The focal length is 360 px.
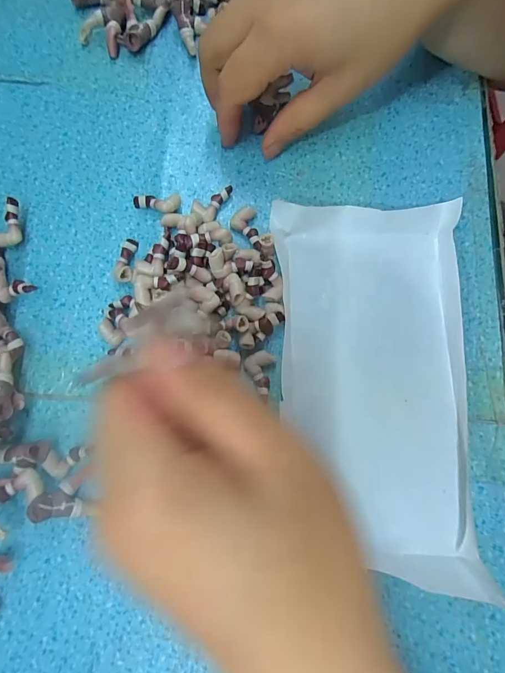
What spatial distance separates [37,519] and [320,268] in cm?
20.2

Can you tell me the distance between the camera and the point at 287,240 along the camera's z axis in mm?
221

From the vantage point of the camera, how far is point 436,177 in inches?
9.21

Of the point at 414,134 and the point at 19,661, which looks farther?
the point at 414,134

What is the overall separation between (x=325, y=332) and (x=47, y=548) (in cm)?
19.1

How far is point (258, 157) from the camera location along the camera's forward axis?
0.231m

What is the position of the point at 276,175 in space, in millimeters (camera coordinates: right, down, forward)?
(15, -105, 230)

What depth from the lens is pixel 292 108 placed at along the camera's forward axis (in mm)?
198

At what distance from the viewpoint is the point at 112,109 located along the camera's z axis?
232mm

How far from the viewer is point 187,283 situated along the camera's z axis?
204 mm

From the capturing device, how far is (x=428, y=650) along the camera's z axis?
7.68 inches

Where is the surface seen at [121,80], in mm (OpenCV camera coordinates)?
(-91, -177, 236)

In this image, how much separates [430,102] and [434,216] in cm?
8.8

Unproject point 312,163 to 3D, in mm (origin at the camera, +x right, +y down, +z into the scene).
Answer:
(38, -113, 231)

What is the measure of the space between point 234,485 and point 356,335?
0.461 feet

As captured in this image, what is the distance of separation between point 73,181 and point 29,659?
265 millimetres

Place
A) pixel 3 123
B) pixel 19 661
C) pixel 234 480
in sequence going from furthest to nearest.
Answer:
pixel 3 123 → pixel 19 661 → pixel 234 480

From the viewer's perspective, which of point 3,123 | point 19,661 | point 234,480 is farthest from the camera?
point 3,123

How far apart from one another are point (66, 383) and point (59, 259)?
76mm

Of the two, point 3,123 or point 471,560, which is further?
point 3,123

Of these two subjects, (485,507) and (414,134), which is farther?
(414,134)

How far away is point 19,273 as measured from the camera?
0.213 meters

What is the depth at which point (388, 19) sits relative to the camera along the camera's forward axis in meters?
0.158
